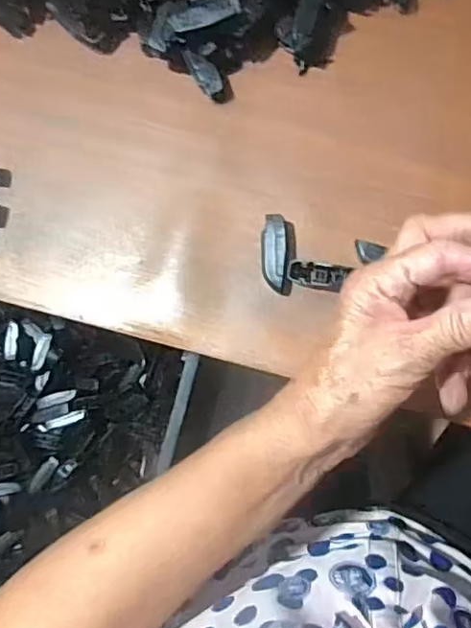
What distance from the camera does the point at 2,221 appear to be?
1.440 ft

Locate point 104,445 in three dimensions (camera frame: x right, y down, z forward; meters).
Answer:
(-0.169, 0.175, 0.799)

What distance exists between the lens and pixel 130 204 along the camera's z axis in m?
0.432

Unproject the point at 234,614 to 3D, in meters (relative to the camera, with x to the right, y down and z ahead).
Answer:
(0.002, 0.179, 0.345)

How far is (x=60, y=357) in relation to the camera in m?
0.792

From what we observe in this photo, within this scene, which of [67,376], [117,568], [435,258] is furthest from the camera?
[67,376]

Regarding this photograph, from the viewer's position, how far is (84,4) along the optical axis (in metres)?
0.422

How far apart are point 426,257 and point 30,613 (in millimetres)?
262

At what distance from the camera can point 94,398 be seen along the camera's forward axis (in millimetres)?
799

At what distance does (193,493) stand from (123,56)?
1.103 ft

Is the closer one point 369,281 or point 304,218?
point 369,281

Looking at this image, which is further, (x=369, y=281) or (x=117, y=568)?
(x=117, y=568)

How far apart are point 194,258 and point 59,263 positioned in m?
0.098

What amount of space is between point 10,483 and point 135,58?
59.8 cm

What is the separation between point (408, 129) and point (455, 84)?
5.2 centimetres

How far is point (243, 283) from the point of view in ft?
1.372

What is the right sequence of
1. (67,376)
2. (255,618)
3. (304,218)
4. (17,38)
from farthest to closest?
(67,376) → (17,38) → (304,218) → (255,618)

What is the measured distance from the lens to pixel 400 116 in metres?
0.413

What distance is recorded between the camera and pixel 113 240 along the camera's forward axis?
43.1 centimetres

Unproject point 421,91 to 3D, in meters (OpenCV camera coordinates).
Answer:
(0.145, -0.173, 0.411)

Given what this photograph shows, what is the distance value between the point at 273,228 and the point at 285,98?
0.355 feet

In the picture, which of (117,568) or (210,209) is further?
(210,209)

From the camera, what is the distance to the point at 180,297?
42.3 cm
